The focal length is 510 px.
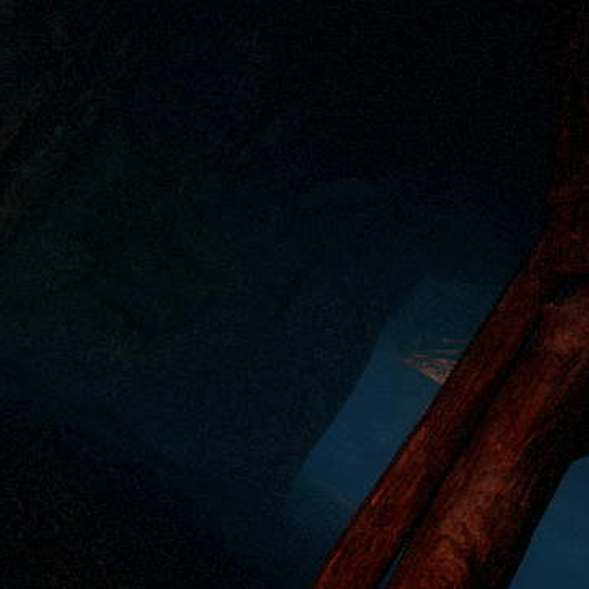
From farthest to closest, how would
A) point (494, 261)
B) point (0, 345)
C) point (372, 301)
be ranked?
point (372, 301), point (494, 261), point (0, 345)

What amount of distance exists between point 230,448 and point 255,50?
5.19 meters

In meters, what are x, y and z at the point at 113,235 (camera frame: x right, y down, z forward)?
(-2.09, -0.68, 5.64)

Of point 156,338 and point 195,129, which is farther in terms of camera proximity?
point 156,338

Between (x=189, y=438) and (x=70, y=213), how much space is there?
3520 mm

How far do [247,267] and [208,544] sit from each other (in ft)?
11.0

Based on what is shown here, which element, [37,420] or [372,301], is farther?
[372,301]

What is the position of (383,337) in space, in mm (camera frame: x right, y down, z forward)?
(2689, 1305, 17112)

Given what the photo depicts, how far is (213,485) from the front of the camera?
715 cm

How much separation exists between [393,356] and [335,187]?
41.6 feet

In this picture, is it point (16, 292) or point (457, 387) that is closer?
point (457, 387)

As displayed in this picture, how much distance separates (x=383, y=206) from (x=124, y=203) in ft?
11.9

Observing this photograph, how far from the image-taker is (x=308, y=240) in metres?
7.30

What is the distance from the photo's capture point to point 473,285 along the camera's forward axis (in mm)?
8180

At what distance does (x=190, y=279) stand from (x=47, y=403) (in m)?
2.21

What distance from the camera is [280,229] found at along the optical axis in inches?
269

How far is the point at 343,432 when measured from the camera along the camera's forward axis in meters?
25.4

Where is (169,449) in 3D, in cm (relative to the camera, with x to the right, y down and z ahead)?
(-174, 212, 699)

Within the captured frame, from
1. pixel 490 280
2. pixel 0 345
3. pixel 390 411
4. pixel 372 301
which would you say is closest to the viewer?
pixel 0 345

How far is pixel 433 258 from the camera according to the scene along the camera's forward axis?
788 centimetres

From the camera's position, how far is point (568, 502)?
83.8 ft

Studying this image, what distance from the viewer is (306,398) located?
25.9 ft

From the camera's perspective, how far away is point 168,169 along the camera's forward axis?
5.66 meters
